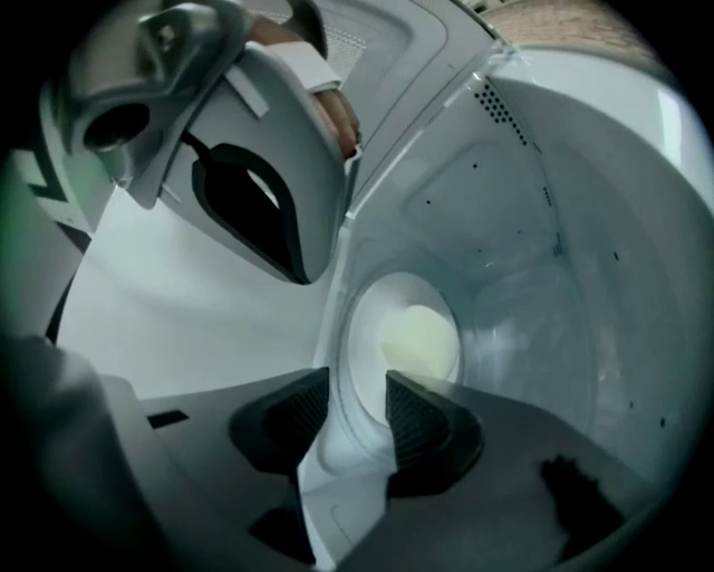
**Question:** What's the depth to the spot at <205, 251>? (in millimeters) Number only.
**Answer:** 129

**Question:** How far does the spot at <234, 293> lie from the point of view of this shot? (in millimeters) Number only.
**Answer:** 137

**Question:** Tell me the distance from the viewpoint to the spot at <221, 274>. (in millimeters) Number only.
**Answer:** 134

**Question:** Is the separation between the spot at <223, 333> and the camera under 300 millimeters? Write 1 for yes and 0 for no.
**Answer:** 1

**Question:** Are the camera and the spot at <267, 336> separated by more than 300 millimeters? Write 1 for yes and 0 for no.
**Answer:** 0

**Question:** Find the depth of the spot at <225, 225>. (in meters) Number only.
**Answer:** 0.088

